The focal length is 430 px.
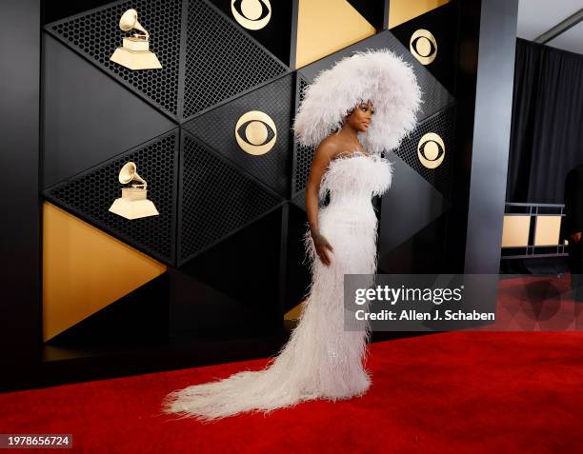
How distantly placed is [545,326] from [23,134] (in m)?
4.05

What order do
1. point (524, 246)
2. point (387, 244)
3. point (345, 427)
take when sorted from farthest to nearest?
point (524, 246)
point (387, 244)
point (345, 427)

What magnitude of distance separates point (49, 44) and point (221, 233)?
1429 mm

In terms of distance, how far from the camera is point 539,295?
485 cm

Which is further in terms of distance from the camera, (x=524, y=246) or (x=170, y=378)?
(x=524, y=246)

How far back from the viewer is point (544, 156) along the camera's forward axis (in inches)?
257

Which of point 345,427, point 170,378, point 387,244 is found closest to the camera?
point 345,427

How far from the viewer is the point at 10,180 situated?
2086 millimetres

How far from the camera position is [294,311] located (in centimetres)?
318

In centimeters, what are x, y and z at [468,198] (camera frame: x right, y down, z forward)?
(144, -23, 346)

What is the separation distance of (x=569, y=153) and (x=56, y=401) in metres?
7.64

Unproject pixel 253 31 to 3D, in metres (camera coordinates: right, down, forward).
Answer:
(-0.26, -1.33, 2.90)

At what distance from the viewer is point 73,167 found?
2.38m

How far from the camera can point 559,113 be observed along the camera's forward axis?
6.62 m

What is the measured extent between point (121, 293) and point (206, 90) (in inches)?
54.1

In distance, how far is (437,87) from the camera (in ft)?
11.5

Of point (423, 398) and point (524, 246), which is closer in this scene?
point (423, 398)

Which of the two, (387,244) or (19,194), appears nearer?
(19,194)

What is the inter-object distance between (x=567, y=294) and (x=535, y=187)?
7.18ft

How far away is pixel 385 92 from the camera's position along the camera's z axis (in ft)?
7.06

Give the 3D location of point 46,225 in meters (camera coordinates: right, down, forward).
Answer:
(-1.36, -0.01, 2.36)

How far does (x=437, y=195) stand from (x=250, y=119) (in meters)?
1.72

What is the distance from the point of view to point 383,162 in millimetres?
2156
